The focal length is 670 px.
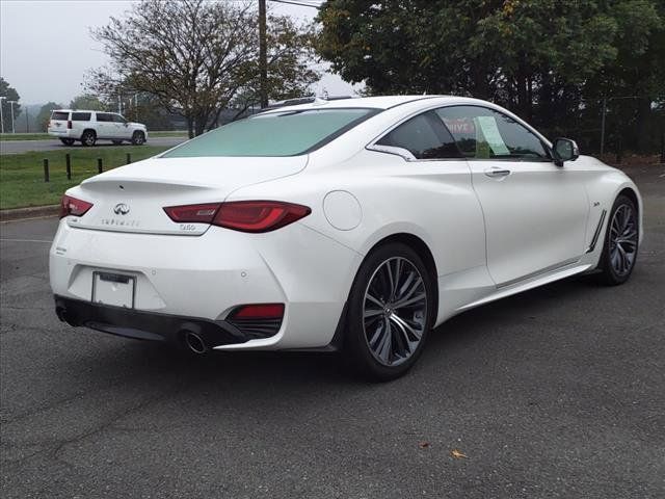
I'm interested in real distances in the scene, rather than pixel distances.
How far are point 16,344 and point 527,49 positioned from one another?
13766 mm

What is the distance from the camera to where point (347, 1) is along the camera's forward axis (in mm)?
17781

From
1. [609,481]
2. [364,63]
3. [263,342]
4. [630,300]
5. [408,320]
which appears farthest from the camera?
[364,63]

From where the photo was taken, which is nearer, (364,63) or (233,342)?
(233,342)

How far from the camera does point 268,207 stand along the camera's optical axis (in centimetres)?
309

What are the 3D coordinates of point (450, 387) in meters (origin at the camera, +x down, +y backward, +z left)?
(0.73, -3.55, -0.62)

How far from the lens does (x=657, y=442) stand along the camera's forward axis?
9.46ft

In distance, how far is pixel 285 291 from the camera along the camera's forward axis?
308 centimetres

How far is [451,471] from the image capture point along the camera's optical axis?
106 inches

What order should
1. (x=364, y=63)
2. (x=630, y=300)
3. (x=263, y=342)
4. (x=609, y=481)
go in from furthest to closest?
(x=364, y=63) > (x=630, y=300) > (x=263, y=342) > (x=609, y=481)

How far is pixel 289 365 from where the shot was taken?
3.99 m

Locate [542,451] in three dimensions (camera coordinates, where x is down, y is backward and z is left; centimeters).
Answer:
(85, -282, -88)

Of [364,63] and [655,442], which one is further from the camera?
[364,63]

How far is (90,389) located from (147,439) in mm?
821

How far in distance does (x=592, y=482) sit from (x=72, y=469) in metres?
2.10

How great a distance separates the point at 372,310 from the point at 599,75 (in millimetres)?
21666

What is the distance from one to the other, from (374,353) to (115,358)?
1741 mm

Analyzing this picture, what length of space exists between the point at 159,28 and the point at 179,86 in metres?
1.61

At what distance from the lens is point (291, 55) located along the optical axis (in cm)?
1920

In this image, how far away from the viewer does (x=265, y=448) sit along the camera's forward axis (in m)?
2.93

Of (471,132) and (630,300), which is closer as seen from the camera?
(471,132)

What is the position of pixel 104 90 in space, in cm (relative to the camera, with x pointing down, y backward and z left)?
(-455, -1931, 655)

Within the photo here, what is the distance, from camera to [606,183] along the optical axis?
5.45 m
